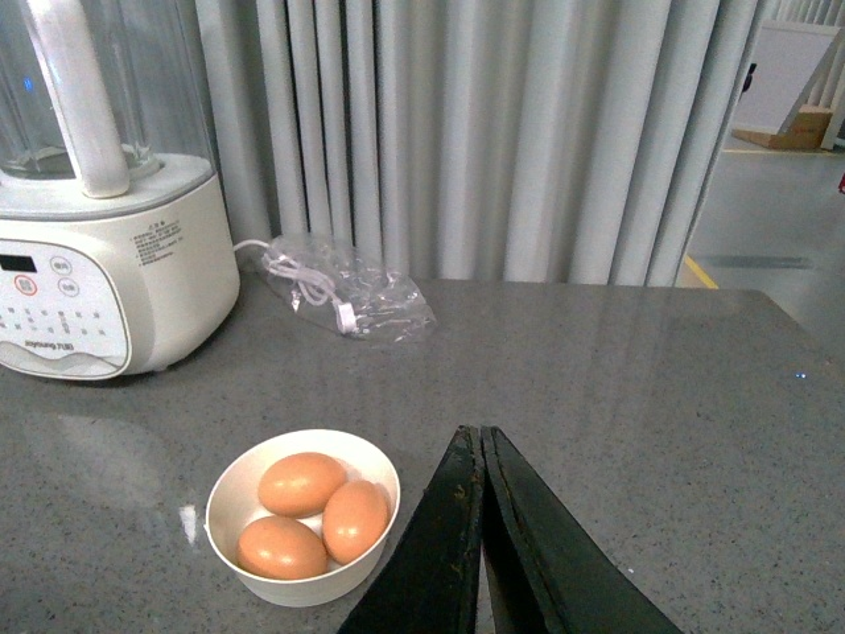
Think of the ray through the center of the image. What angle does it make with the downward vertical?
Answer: Roughly 61°
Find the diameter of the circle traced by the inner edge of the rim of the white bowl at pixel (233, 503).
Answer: Roughly 110 mm
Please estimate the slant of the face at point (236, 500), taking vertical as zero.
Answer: Roughly 24°
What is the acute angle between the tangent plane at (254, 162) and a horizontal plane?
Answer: Roughly 85°
